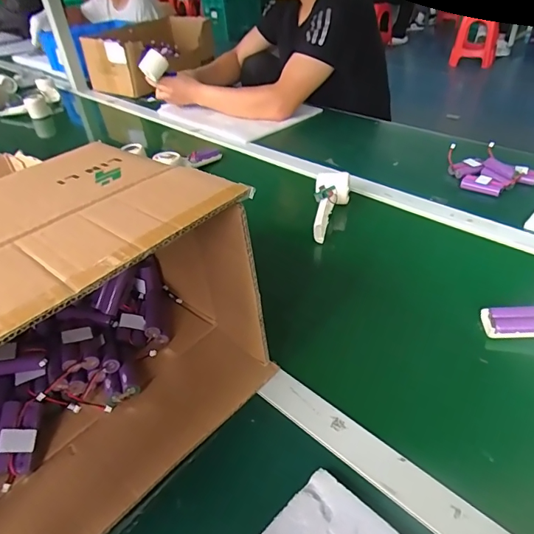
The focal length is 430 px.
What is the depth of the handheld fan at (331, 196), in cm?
73.7
